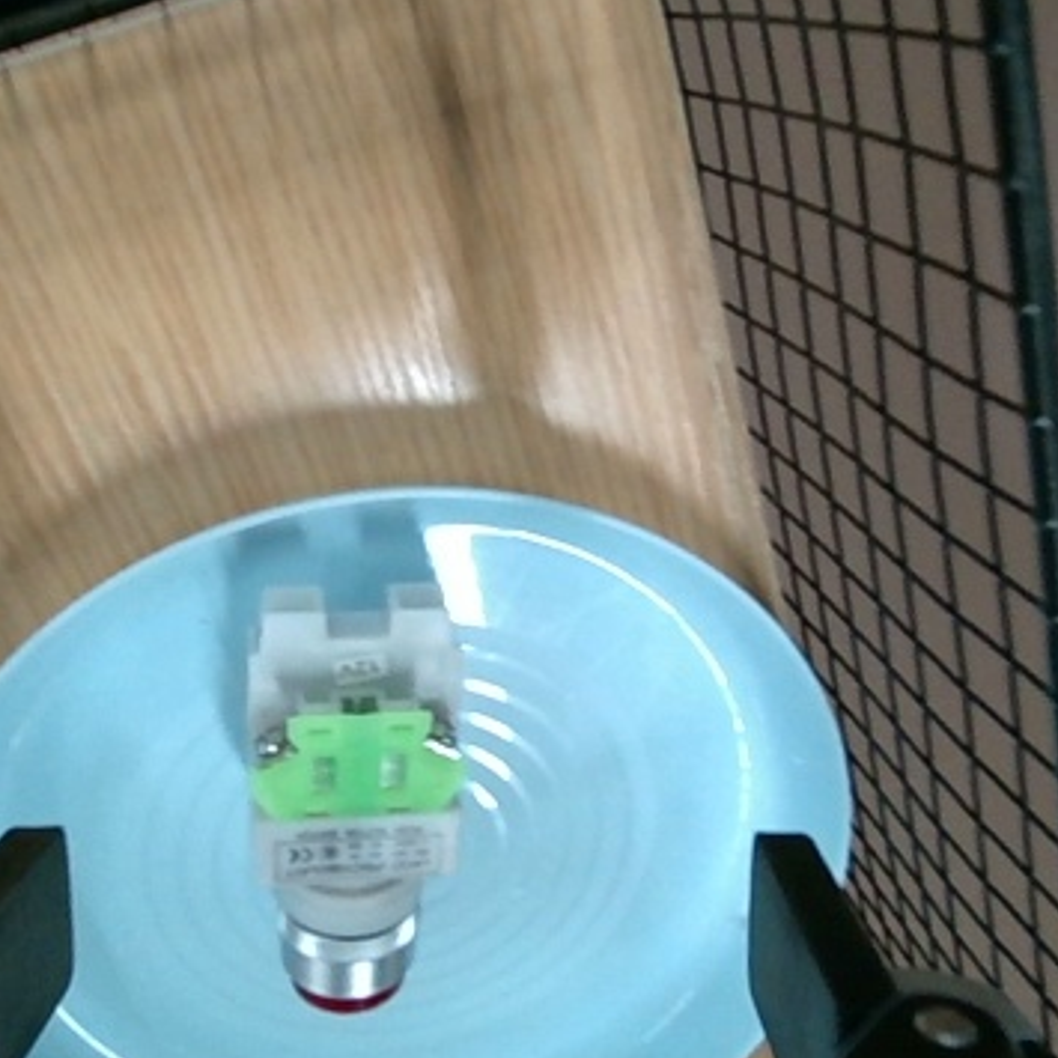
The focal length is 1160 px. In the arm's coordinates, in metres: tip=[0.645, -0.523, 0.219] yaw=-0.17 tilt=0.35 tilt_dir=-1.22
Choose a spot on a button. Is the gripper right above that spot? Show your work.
Button: pixel (359, 773)
Going straight down, the gripper lands at: (390, 780)
Gap right in the picture ≈ -0.004 m
Gap up in the picture ≈ 0.001 m
Picture right, in the arm's axes = (cos(yaw), sin(yaw)) = (cos(-0.17), sin(-0.17)) = (0.986, -0.169)
Picture up, in the arm's axes = (-sin(yaw), cos(yaw)) = (0.169, 0.986)
Move = gap right × picture right + gap up × picture up = -0.004 × (0.986, -0.169) + 0.001 × (0.169, 0.986) = (-0.004, 0.002) m
Target = tip + move = (0.645, -0.523) + (-0.004, 0.002) = (0.641, -0.521) m
Length of the move = √((-0.004)² + 0.002²) = 0.004 m
Lined up (within 0.02 m)? 0.004 < 0.02, so yes
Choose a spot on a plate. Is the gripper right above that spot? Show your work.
Plate: pixel (669, 716)
Going straight down, the gripper lands at: (390, 780)
Gap right in the picture ≈ 0.059 m
Gap up in the picture ≈ -0.016 m (measured in the arm's xy plane; from this camera angle, the point appears above the landing spot)
Picture right, in the arm's axes = (cos(yaw), sin(yaw)) = (cos(-0.17), sin(-0.17)) = (0.986, -0.169)
Picture up, in the arm's axes = (-sin(yaw), cos(yaw)) = (0.169, 0.986)
Move = gap right × picture right + gap up × picture up = 0.059 × (0.986, -0.169) + (-0.016) × (0.169, 0.986) = (0.055, -0.026) m
Target = tip + move = (0.645, -0.523) + (0.055, -0.026) = (0.700, -0.549) m
Length of the move = √(0.055² + (-0.026)²) = 0.061 m
Lined up (within 0.02 m)? 0.061 ≥ 0.02, so no
